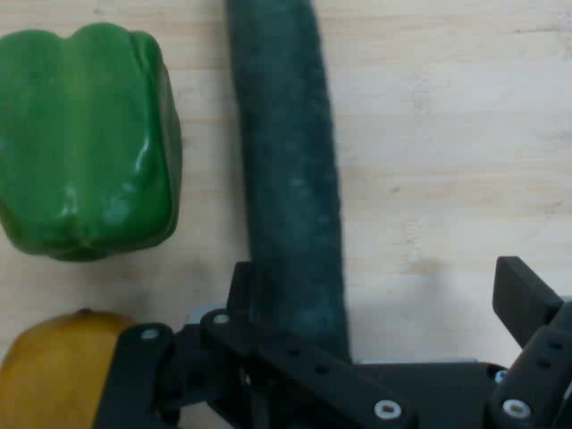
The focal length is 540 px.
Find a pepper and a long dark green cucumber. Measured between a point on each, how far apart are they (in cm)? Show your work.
Pepper: pixel (92, 147), depth ≈ 17.5 cm
Long dark green cucumber: pixel (290, 174), depth ≈ 20.7 cm
Gap across the image ≈ 6.4 cm
Depth gap = 20.7 - 17.5 = 3.2 cm
Total distance = √(gap across the image² + depth gap²) = √(6.4² + 3.2²) = 7.2 cm
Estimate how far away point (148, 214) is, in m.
0.182
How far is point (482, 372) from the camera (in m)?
0.112
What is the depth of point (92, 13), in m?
0.256
